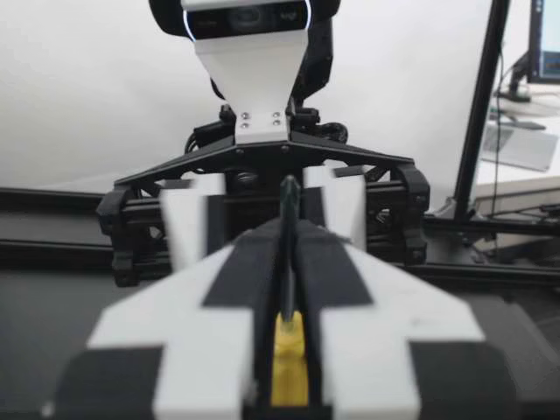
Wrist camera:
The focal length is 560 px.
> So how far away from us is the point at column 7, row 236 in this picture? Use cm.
68.3
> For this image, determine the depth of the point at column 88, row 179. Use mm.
876
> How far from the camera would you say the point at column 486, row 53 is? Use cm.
74.2
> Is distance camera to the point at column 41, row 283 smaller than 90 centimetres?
Yes
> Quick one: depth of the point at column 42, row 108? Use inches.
32.0
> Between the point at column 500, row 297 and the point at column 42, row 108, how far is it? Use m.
0.678
